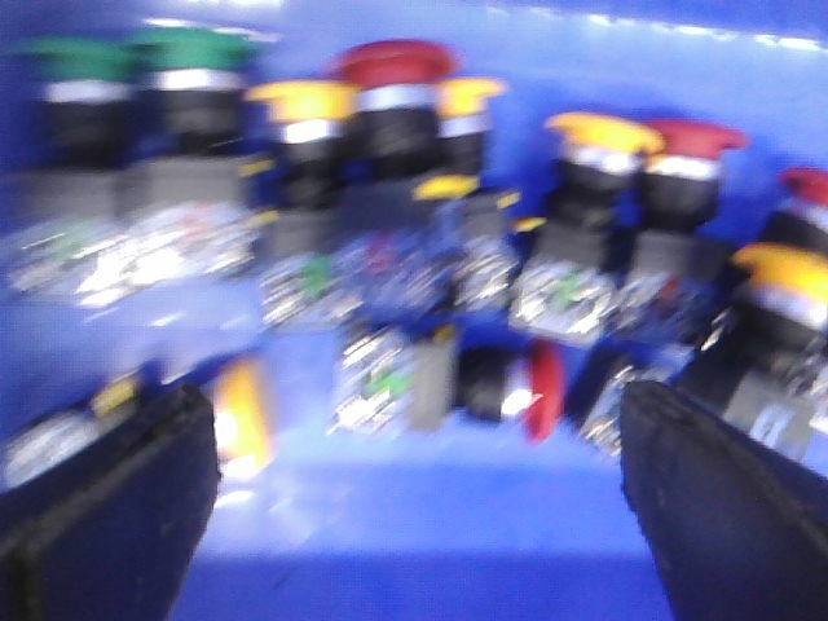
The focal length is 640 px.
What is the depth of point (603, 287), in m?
0.22
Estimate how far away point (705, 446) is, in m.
0.09
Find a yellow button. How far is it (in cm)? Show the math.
Pixel: (298, 100)
Edge pixels: (267, 103), (354, 97)
Size in pixels = √((354 - 267)² + (103 - 97)²) = 87 px
True size ≈ 2.7 cm
Distance from the camera = focal length · true size / size in pixels = 640 · 2.7 / 87 = 19.9 cm
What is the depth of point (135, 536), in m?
0.09
